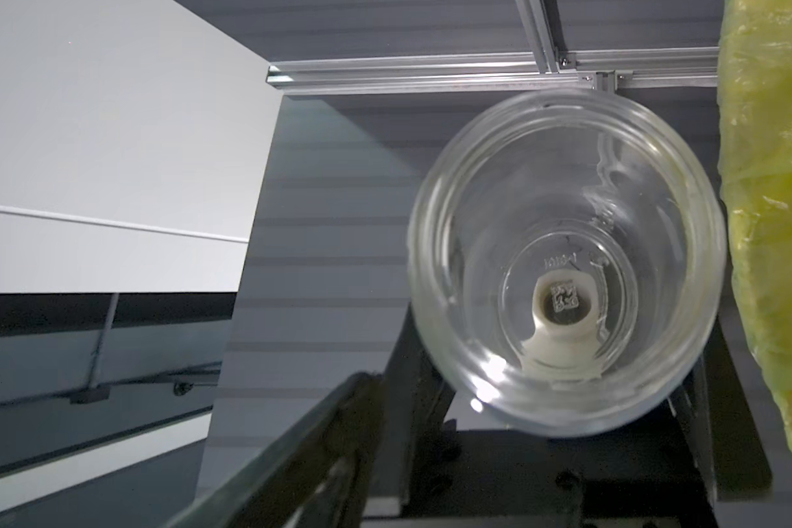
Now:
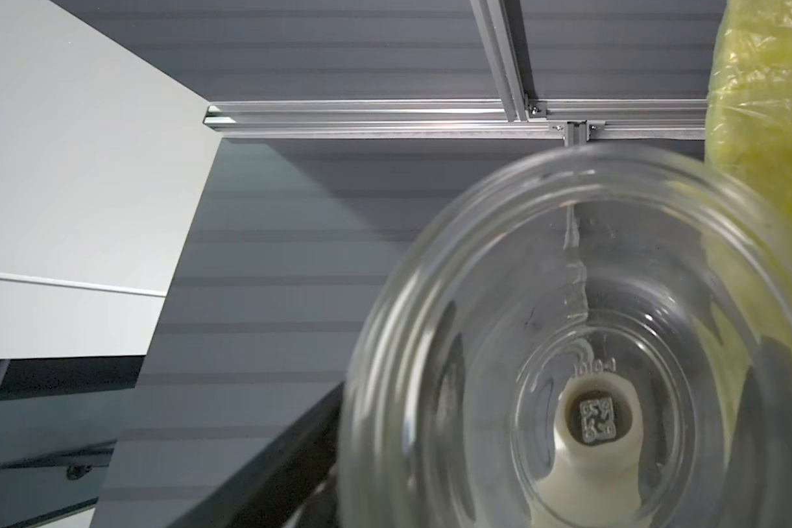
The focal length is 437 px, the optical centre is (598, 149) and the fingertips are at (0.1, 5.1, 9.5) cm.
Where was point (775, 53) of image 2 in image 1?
[778, 0]
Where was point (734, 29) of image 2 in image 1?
out of view
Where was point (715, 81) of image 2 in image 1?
[726, 27]
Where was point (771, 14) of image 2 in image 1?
out of view
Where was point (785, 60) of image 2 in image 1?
[788, 6]
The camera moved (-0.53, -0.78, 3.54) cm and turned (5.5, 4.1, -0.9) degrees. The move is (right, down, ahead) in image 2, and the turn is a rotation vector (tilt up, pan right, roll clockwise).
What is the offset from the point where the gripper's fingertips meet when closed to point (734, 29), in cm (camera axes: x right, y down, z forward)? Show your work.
Same point in image 1: out of view, so can't triangulate
Estimated depth: about 19.3 cm
Right of the camera: about 6.0 cm
Down from the camera: about -4.9 cm
From the fingertips = (right, down, depth) - fingertips = (6.0, -4.9, 19.3) - (0.1, 5.1, 9.5) = (5.9, -10.0, 9.8) cm
If I closed now, would that point be between the fingertips? no
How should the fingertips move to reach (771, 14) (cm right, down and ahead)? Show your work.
Same point in image 1: out of view, so can't triangulate
Estimated depth: about 17.8 cm
Right of the camera: about 7.1 cm
Down from the camera: about -5.1 cm
From the fingertips = (right, down, depth) - fingertips = (7.1, -5.1, 17.8) - (0.1, 5.1, 9.5) = (7.0, -10.2, 8.3) cm
If I closed now, would that point be between the fingertips? no
